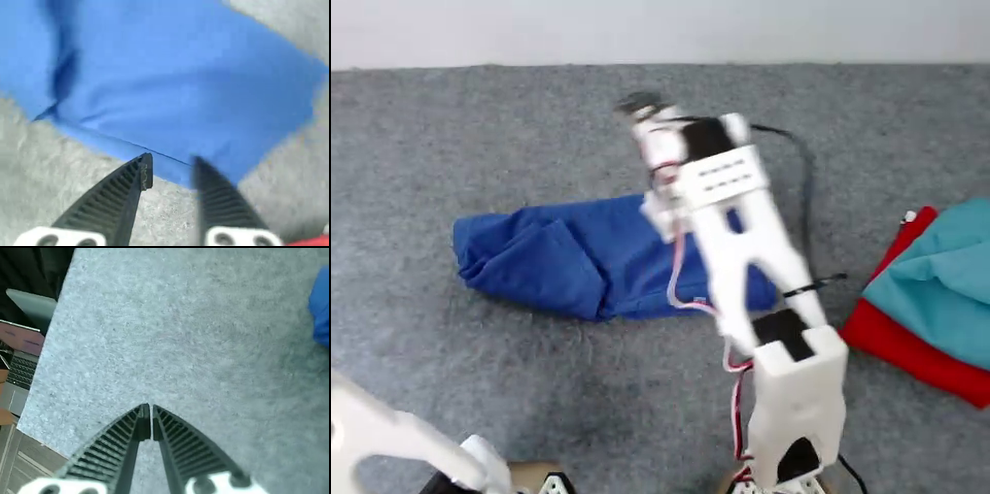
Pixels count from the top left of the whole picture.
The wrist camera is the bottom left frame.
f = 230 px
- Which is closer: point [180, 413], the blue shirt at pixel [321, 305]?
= blue shirt at pixel [321, 305]
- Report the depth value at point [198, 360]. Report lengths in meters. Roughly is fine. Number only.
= 0.31
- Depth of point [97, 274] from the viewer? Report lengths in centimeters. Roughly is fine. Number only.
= 39
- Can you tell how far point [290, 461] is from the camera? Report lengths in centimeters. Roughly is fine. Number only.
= 26
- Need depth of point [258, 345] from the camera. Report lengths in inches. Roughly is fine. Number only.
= 11
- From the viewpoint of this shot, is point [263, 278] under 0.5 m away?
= Yes
